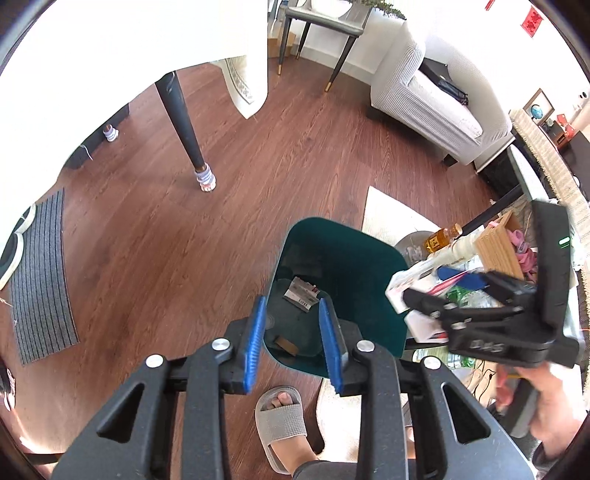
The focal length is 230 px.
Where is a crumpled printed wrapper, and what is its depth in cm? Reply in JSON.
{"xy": [301, 294], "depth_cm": 56.4}
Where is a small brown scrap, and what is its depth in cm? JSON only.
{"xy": [286, 345], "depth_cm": 49.3}
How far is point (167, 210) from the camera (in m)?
0.575
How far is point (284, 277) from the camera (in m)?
0.566
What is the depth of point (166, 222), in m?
0.561
